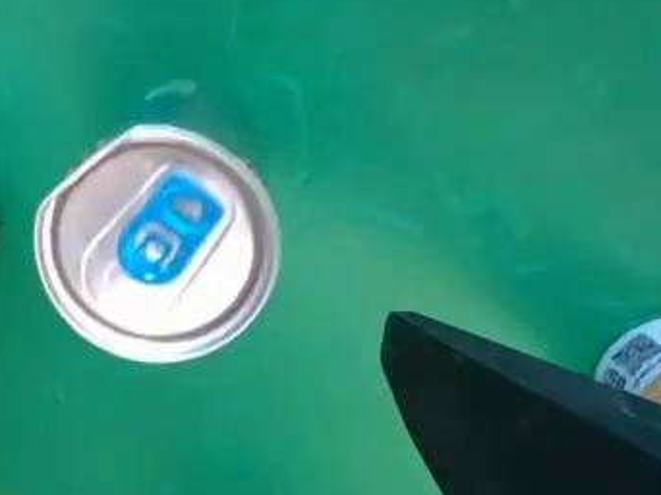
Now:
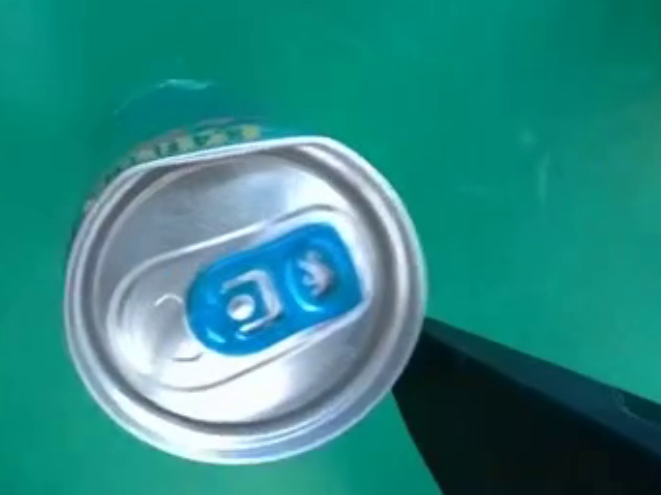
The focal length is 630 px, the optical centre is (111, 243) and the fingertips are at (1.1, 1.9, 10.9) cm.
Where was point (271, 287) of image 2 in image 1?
[164, 229]
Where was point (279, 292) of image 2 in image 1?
[171, 229]
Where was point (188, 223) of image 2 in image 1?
[98, 214]
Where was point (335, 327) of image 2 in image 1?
[220, 234]
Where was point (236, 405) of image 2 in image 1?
[205, 310]
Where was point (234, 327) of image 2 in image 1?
[158, 265]
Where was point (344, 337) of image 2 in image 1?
[249, 235]
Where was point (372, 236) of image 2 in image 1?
[211, 166]
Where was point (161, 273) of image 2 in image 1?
[99, 253]
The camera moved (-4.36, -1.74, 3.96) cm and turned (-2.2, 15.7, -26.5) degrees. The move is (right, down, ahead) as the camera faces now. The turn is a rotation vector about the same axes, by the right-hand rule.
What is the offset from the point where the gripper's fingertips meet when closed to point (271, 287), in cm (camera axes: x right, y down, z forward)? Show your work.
Match in image 1: (164, 229)
Lens distortion: small
Without the rotation = (164, 229) rotated by (2.2, -15.7, 26.5) degrees = (2, 191)
Parallax in x = 2 - 271 = -269 px
Pixels from centre = 2 - 111 = -109 px
Depth = (focal length * move right - pixels from centre * move ahead) / parallax = (630 * (-4.36) - (-109) * 3.96) / (-269) = (-2746.8 - (-431.64)) / (-269) = -2315.16 / (-269) = 8.6 cm
Right of the camera = (x - centre x) * depth / focal length = (271 - 111) * 8.6 / 630 = 2.2 cm
Down from the camera = (y - centre y) * depth / focal length = (287 - 243) * 8.6 / 630 = 0.6 cm
From the fingertips = (right, down, depth) - fingertips = (2.2, 0.6, 8.6) - (1.1, 1.9, 10.9) = (1.1, -1.3, -2.3) cm
Is that point where the fingertips would close? no
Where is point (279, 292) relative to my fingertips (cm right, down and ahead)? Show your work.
Match in image 1: (171, 229)
Lens distortion: small
Without the rotation = (171, 229) rotated by (2.2, -15.7, 26.5) degrees = (9, 194)
Parallax in x = 9 - 279 = -270 px
Pixels from centre = 9 - 111 = -102 px
Depth = (focal length * move right - pixels from centre * move ahead) / parallax = (630 * (-4.36) - (-102) * 3.96) / (-270) = (-2746.8 - (-403.92)) / (-270) = -2342.88 / (-270) = 8.7 cm
Right of the camera = (x - centre x) * depth / focal length = (279 - 111) * 8.7 / 630 = 2.3 cm
Down from the camera = (y - centre y) * depth / focal length = (292 - 243) * 8.7 / 630 = 0.7 cm
From the fingertips = (right, down, depth) - fingertips = (2.3, 0.7, 8.7) - (1.1, 1.9, 10.9) = (1.2, -1.2, -2.2) cm
Is that point where the fingertips would close? no
